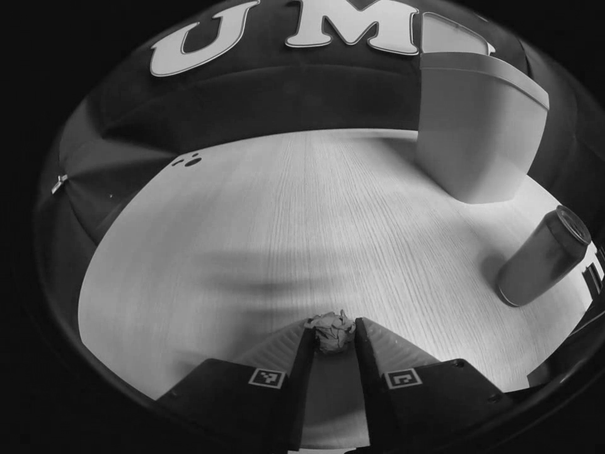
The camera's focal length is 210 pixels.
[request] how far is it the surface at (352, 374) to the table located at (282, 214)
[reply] roughly 0.21 meters
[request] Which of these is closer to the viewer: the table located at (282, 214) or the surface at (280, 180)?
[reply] the table located at (282, 214)
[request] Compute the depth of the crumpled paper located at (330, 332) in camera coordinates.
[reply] roughly 0.12 meters
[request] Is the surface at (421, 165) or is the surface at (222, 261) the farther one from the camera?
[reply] the surface at (421, 165)
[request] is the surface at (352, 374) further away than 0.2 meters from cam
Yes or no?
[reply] no
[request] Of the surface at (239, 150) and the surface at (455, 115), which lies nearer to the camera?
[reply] the surface at (455, 115)
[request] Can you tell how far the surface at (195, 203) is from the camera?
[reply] roughly 0.30 meters
